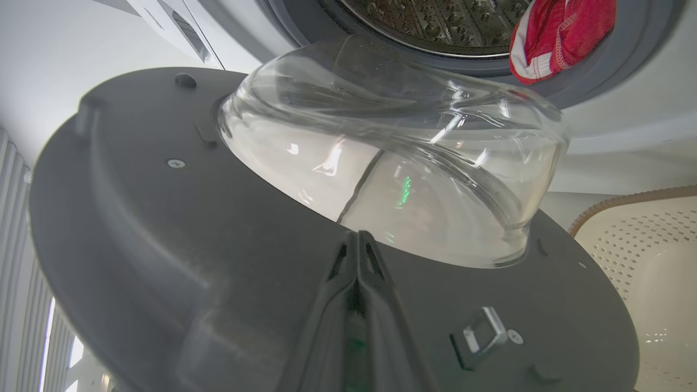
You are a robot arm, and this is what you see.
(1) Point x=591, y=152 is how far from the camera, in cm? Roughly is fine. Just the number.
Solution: 32
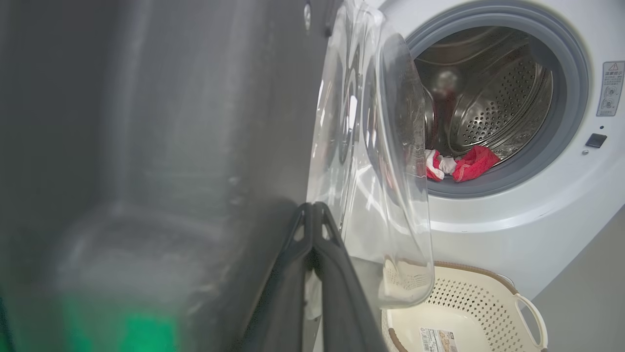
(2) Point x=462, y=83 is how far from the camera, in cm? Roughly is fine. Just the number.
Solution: 65
